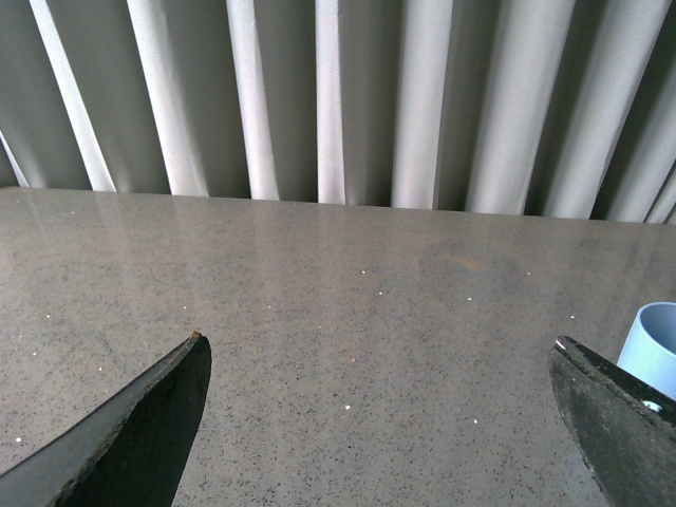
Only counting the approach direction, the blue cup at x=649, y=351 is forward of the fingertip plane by 15.7 cm.
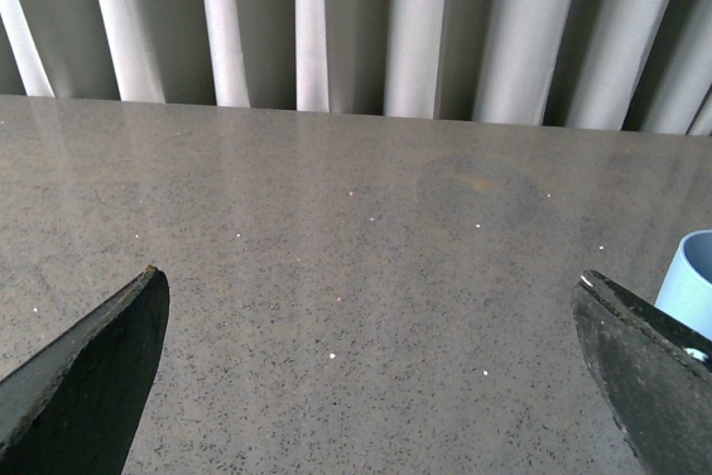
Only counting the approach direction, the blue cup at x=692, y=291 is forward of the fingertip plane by 15.7 cm.
